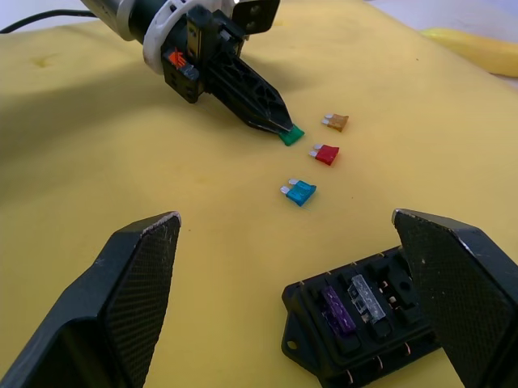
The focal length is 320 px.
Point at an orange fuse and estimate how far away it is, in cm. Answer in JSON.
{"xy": [337, 121], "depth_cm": 28.2}
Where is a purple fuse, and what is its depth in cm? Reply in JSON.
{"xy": [338, 308], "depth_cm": 14.4}
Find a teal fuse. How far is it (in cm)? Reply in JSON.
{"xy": [299, 191], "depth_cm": 22.2}
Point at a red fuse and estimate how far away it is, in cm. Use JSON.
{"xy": [325, 154], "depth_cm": 25.2}
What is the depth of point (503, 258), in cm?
6.7
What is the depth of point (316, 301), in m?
0.153
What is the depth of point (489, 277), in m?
0.063
